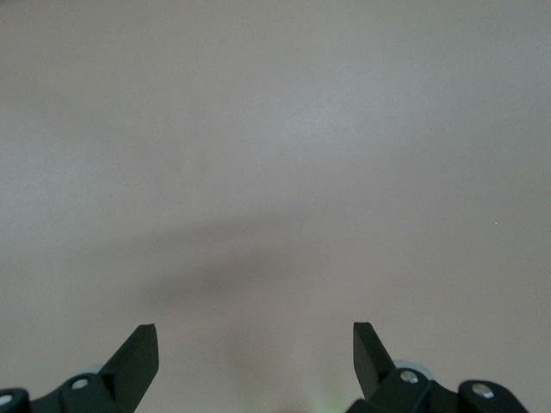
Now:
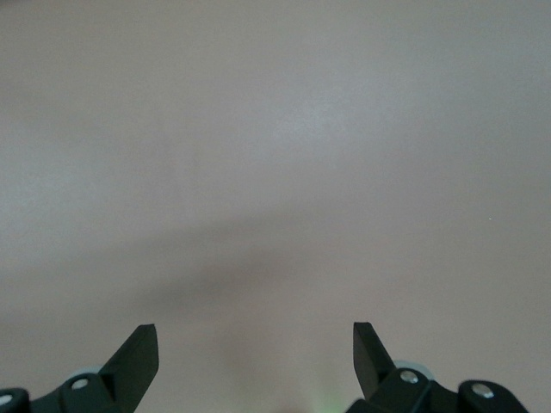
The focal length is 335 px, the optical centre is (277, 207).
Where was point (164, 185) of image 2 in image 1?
[170, 182]
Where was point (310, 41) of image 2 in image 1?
[320, 42]
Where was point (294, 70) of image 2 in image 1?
[303, 70]
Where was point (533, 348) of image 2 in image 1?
[534, 352]
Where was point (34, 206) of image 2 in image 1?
[40, 200]
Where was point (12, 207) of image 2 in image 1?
[17, 201]
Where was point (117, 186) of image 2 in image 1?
[124, 182]
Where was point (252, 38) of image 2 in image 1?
[263, 37]
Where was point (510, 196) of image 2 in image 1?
[514, 201]
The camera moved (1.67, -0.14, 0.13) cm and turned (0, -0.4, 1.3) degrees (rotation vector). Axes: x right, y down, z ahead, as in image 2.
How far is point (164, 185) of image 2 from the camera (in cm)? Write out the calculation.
In image 1: (170, 182)
Lens distortion: small
With the camera's turn undone = (170, 182) rotated by (0, 0.4, -1.3) degrees = (172, 184)
Parallax in x = 172 - 164 = 8 px, too small to triangulate
Depth ≈ 64.3 cm
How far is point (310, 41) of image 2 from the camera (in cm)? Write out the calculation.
In image 1: (320, 42)
Lens distortion: small
With the camera's turn undone = (320, 42) rotated by (0, 0.4, -1.3) degrees = (319, 41)
Parallax in x = 319 - 310 = 9 px, too small to triangulate
Depth ≈ 60.1 cm
